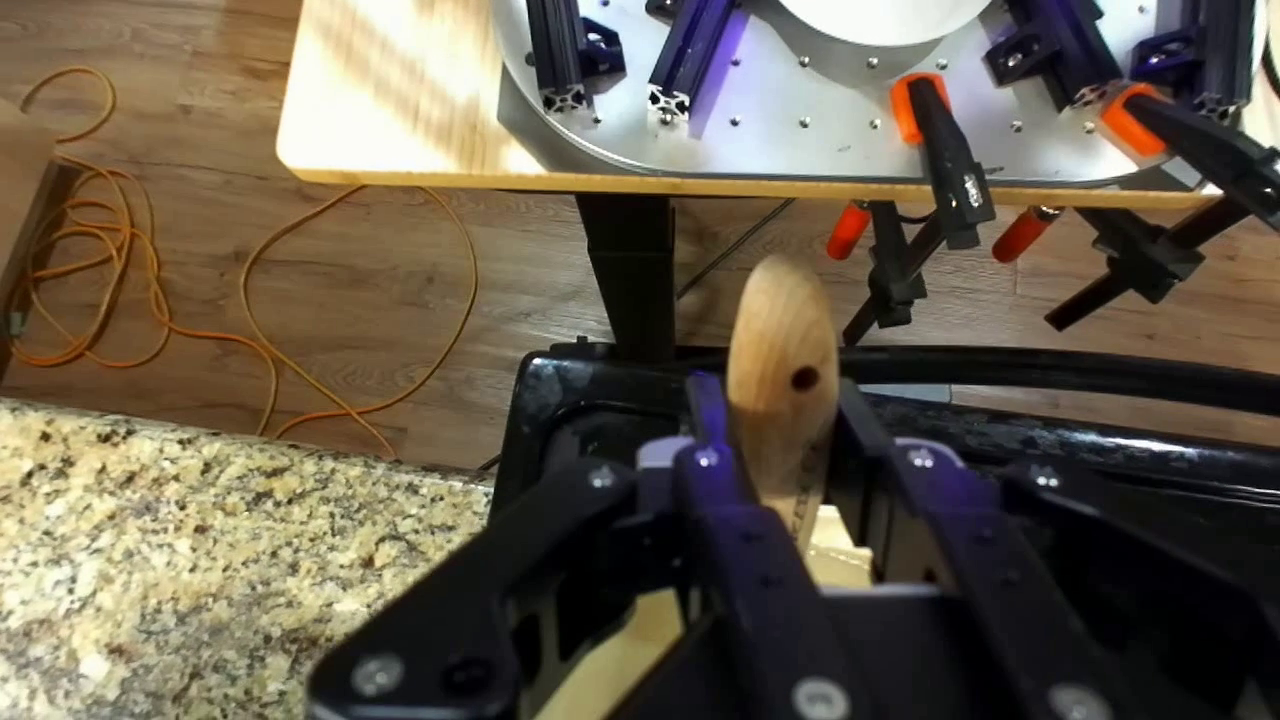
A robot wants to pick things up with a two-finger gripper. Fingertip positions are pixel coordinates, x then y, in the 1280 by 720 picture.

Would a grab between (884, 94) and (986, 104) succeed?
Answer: No

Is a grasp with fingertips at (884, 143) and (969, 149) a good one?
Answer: Yes

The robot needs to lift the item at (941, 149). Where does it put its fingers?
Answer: [[897, 204], [1003, 199]]

